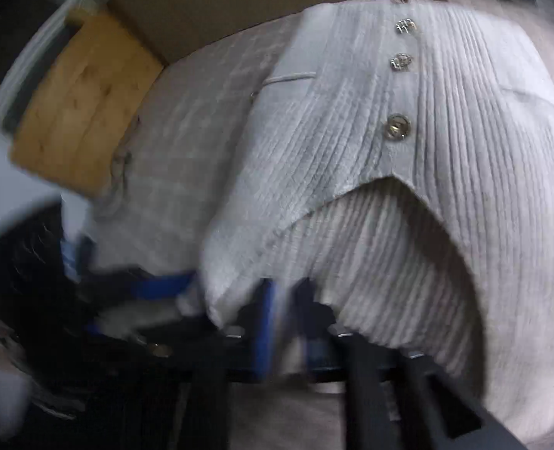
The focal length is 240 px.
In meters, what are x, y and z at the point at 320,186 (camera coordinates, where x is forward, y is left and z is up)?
(0.111, -0.021, 0.019)

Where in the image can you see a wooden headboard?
[81,110]

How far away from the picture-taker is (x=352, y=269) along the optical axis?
0.106 metres

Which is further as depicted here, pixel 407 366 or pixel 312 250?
pixel 312 250

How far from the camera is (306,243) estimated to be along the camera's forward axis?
0.113 m

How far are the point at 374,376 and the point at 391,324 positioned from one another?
1.81 inches

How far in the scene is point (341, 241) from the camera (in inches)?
4.26

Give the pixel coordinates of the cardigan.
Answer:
(420, 198)

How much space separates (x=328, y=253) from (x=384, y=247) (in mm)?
27

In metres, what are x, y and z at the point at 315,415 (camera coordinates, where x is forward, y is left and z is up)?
(0.102, -0.021, -0.108)

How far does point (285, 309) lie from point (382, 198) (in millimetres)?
71

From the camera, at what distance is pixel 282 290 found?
0.381ft

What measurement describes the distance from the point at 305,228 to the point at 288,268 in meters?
0.021

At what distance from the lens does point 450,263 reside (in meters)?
0.081

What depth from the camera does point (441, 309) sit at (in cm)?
8.2

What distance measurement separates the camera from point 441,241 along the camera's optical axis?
0.085 meters

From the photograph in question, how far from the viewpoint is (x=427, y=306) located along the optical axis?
0.283 feet

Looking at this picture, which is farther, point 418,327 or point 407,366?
point 418,327
